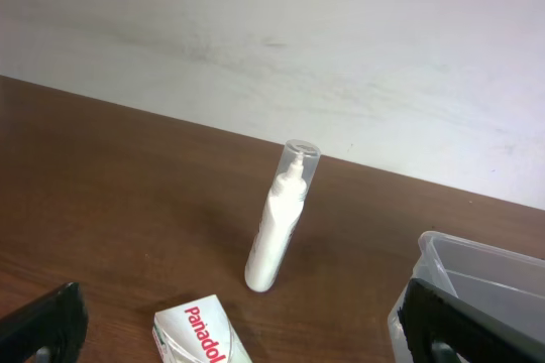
Q1. Should the gripper move to the right or to the left in order to line up with the Panadol box at column 201, row 333?
A1. Left

Q2. From the camera's view, does the white spray bottle at column 279, row 217 sit left or right of the gripper?
A2. Right

Q3. In this photo, which way must the Panadol box at column 201, row 333 travel vertically to reach the white spray bottle at column 279, row 217: up or down?
A3. Up

